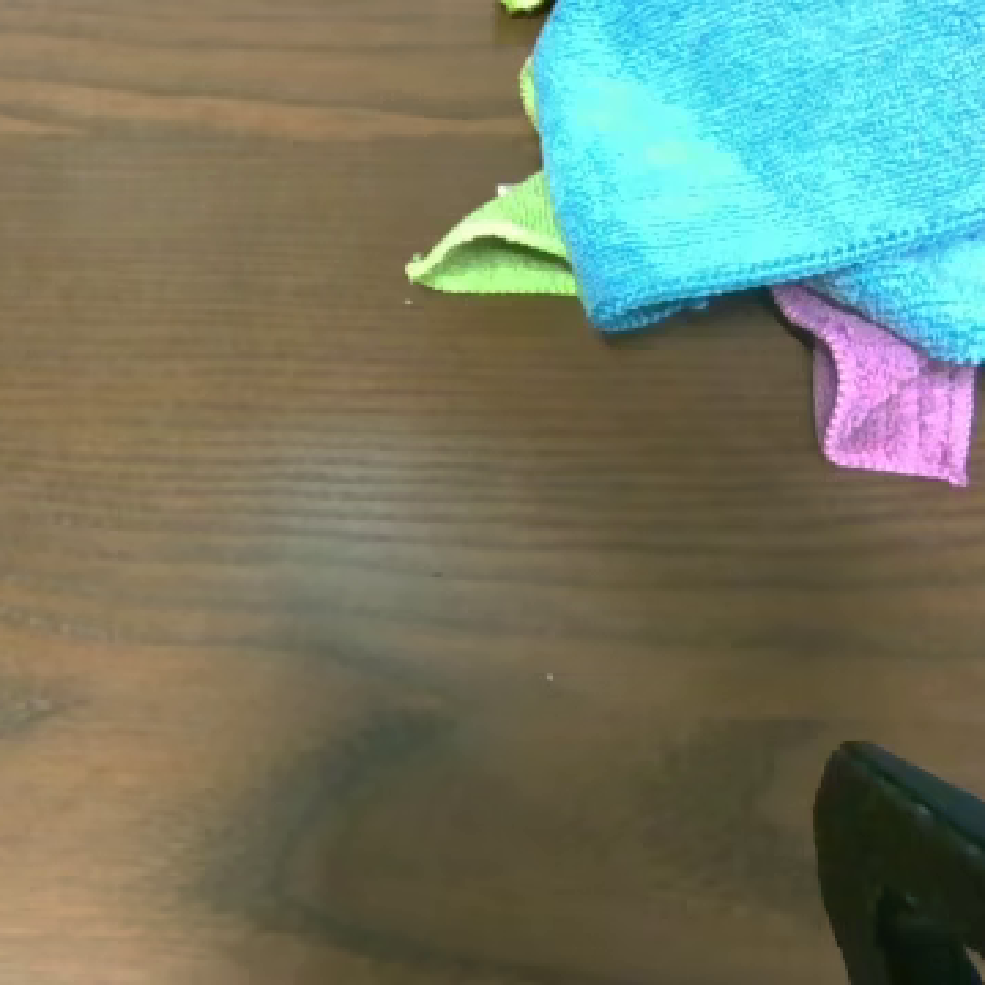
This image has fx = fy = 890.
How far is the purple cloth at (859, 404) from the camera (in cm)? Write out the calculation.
Physical span ≈ 3.4 cm
Endpoints: (832, 462), (894, 334)
Apparent span = sqrt((894 - 832)^2 + (462 - 334)^2) = 142 px
Distance = focal length * physical span / apparent span = 890 * 3.4 / 142 = 21.3 cm
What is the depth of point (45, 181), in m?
0.267
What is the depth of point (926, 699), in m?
0.194
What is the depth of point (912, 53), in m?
0.199
